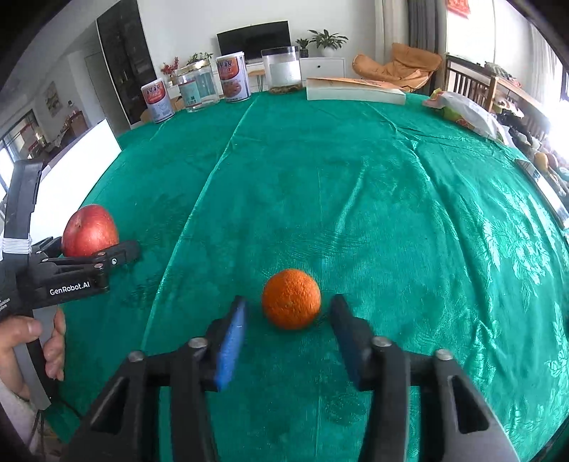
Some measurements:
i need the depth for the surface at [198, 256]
about 16.0 centimeters
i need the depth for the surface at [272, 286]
about 11.5 centimeters
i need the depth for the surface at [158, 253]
about 16.7 centimeters
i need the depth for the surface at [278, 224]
about 17.0 centimeters
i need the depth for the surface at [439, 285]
about 12.2 centimeters
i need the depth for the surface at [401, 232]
about 15.2 centimeters
